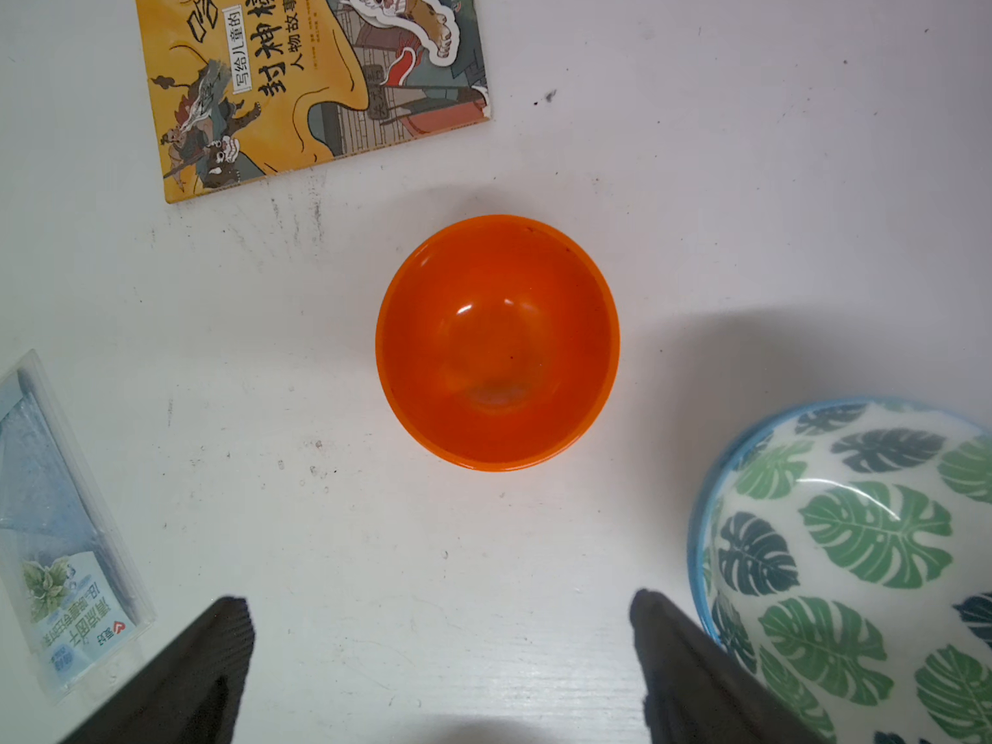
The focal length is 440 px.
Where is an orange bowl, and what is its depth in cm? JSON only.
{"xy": [496, 341], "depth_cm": 24.7}
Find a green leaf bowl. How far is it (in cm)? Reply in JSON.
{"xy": [885, 562], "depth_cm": 19.0}
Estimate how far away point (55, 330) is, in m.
0.315
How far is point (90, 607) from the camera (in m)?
0.280
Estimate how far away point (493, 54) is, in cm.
27.6
